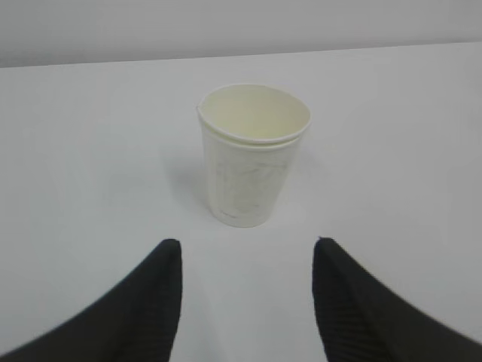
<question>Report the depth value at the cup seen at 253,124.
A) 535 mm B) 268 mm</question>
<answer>B)</answer>
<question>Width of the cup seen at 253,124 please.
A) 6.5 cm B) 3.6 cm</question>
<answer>A)</answer>
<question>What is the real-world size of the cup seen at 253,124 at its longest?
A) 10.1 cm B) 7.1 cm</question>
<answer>A)</answer>
